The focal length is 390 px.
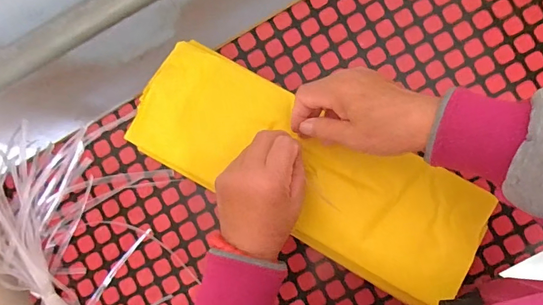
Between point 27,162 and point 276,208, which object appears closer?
point 276,208

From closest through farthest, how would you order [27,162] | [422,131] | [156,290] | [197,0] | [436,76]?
1. [422,131]
2. [436,76]
3. [156,290]
4. [27,162]
5. [197,0]

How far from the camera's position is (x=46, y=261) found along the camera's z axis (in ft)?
1.745

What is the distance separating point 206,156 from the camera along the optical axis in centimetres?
40.7

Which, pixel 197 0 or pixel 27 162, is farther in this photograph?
pixel 197 0

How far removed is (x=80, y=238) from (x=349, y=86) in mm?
420

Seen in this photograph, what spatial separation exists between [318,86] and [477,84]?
0.767ft

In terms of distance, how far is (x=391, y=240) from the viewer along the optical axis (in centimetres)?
35.7

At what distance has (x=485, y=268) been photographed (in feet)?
1.375

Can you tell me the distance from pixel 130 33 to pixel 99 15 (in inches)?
6.23

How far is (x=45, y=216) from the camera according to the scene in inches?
21.48

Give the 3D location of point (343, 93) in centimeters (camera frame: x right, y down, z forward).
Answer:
(6.0, -4.8, 31.4)

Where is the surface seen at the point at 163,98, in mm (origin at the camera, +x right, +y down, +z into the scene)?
(-110, -55, 420)

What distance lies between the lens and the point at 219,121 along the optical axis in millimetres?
408

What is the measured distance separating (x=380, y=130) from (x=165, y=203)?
0.322 metres

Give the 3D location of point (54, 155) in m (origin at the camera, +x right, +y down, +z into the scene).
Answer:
(-0.290, 0.006, 0.557)

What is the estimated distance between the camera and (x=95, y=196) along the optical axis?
1.758 feet

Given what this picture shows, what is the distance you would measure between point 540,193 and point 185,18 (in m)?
0.565

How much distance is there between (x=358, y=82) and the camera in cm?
31.2

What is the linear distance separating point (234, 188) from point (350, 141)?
10.5 centimetres

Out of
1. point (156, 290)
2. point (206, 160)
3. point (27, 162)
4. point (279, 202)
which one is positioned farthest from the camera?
point (27, 162)

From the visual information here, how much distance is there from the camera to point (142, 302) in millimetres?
507

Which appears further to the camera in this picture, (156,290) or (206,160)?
(156,290)
